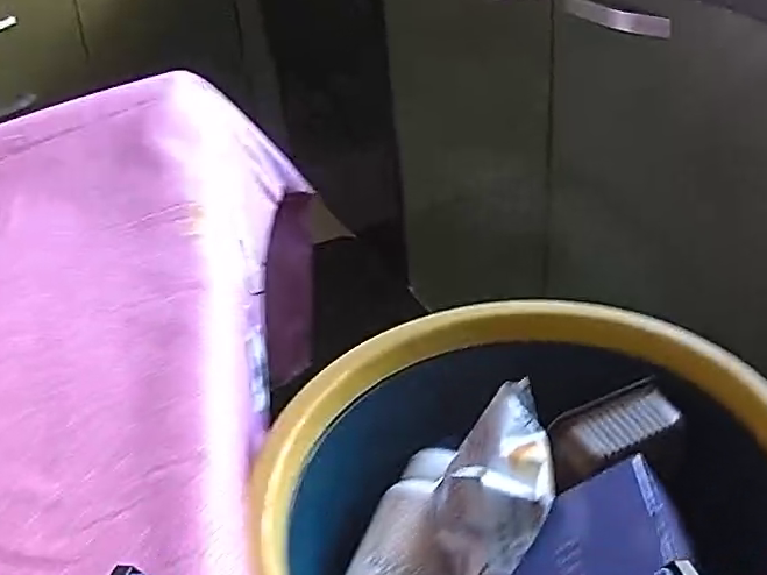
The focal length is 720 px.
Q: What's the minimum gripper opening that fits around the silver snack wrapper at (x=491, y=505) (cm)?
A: 4.3 cm
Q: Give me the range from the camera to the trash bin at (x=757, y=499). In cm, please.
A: 27.8 cm
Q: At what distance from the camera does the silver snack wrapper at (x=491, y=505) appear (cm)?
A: 27.2 cm
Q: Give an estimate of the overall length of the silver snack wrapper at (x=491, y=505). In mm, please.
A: 72 mm
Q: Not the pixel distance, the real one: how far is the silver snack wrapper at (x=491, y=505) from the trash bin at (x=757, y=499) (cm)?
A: 11.9 cm
